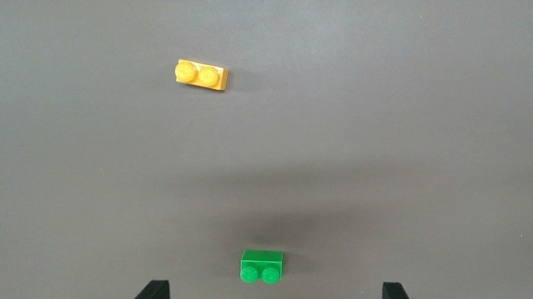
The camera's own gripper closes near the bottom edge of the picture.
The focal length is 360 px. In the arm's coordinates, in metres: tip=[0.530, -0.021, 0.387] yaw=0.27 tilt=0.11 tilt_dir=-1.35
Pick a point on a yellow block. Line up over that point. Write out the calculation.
Yellow block: at (195, 73)
Going straight down, the gripper lands at: (295, 143)
Error right in the image: about -0.131 m
Error up in the image: about 0.106 m
Image right, in the arm's axes = (cos(yaw), sin(yaw)) = (cos(0.27), sin(0.27)) = (0.964, 0.267)
Image up, in the arm's axes = (-sin(yaw), cos(yaw)) = (-0.267, 0.964)
Move = error right * image right + error up * image up = -0.131 * (0.964, 0.267) + 0.106 * (-0.267, 0.964) = (-0.155, 0.067) m
Target = tip + move = (0.530, -0.021) + (-0.155, 0.067) = (0.375, 0.046) m
Length of the move = sqrt((-0.155)^2 + 0.067^2) = 0.169 m
Already lined up (within 0.02 m)? 0.169 >= 0.02, so no
